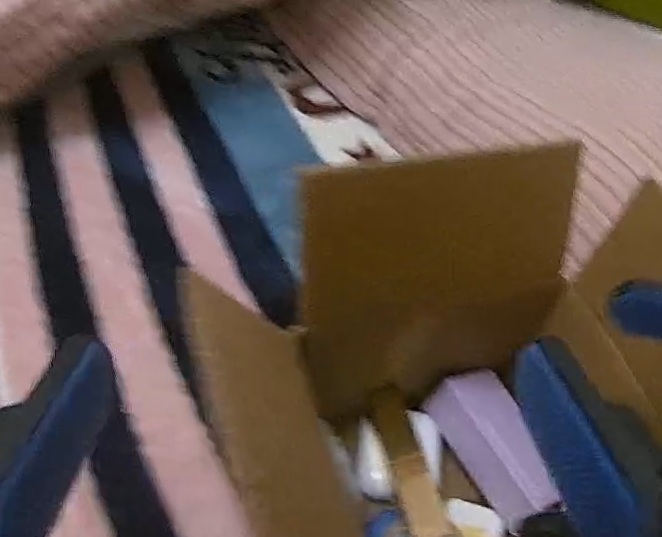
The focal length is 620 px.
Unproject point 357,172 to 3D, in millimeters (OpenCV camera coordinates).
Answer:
(10, -34, 216)

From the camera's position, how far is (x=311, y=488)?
18.8cm

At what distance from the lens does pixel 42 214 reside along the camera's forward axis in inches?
15.37

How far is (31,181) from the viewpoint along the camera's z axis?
0.408m

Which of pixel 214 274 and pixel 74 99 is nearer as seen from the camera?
pixel 214 274

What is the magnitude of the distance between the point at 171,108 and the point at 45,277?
19.4 centimetres

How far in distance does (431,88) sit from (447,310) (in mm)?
244

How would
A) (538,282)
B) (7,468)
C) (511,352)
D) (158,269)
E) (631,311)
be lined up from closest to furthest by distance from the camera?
(7,468), (631,311), (538,282), (511,352), (158,269)

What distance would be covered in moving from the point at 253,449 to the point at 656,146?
1.173 feet

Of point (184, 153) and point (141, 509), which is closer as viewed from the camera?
point (141, 509)

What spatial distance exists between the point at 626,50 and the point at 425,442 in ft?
1.297

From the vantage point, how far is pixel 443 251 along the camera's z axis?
0.248m

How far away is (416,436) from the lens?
291mm

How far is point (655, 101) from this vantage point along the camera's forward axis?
414 mm

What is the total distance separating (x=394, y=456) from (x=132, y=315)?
6.93 inches

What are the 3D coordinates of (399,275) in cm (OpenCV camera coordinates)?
(2.8, 0.3, 24.8)

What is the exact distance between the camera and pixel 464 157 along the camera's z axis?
0.228 meters

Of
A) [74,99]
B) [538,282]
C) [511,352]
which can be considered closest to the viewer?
[538,282]

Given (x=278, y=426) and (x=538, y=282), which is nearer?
(x=278, y=426)

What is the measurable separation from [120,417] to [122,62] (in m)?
0.346

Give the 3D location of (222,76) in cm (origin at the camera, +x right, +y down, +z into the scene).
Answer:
(-9.7, -17.0, 52.0)

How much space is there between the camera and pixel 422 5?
503mm

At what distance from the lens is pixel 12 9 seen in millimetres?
353
